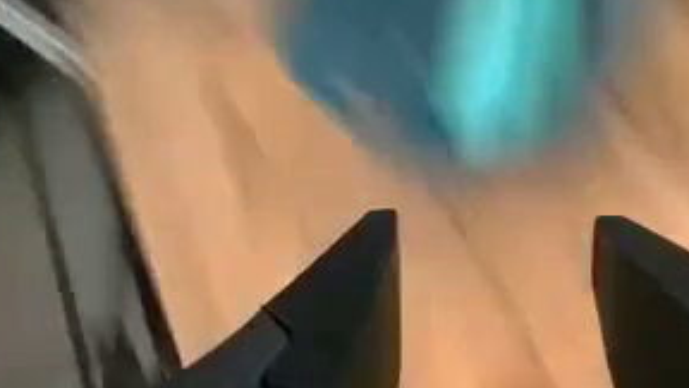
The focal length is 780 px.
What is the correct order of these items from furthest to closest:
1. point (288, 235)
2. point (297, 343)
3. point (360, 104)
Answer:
point (288, 235), point (360, 104), point (297, 343)

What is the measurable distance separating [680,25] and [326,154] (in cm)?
21.0

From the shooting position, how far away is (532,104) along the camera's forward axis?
32.2 cm

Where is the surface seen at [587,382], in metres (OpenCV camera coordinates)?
(0.098, 0.075, 0.310)

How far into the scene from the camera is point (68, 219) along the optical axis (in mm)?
2458

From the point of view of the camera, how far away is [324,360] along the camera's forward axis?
0.067 m

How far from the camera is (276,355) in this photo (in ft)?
0.222

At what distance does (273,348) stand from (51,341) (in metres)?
2.537

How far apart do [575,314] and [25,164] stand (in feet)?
8.788

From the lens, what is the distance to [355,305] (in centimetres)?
7.7

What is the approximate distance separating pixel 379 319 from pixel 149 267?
495 mm

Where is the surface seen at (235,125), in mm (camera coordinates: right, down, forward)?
(-67, -45, 505)

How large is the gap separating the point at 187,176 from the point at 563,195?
0.288m

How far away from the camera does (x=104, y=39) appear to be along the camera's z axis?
648 millimetres

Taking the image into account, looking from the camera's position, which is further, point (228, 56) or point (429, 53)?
point (228, 56)

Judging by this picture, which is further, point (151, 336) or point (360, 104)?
point (151, 336)

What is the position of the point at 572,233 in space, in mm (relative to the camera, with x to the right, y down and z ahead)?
(96, 16, 320)

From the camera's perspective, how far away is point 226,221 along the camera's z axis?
49.8 centimetres

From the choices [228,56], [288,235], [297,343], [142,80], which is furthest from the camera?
[142,80]

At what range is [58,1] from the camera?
2.350ft

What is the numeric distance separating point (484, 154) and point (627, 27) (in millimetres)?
81

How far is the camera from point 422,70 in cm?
36.9
